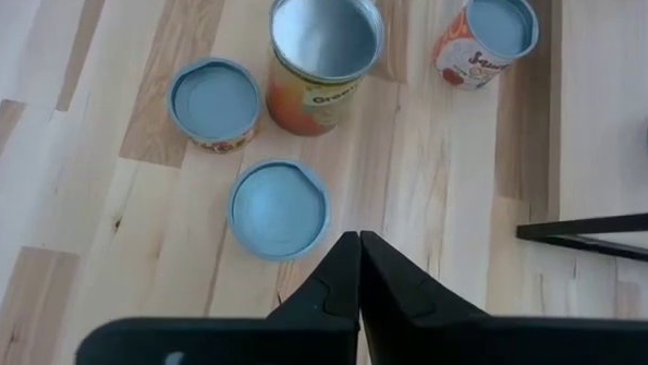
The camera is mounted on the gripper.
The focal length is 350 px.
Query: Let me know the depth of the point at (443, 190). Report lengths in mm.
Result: 310 mm
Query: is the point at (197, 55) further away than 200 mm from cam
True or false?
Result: true
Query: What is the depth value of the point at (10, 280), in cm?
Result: 23.9 cm
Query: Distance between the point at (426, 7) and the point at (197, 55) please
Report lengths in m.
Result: 0.220 m
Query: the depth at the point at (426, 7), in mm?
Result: 348 mm
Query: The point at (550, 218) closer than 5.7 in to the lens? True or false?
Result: false
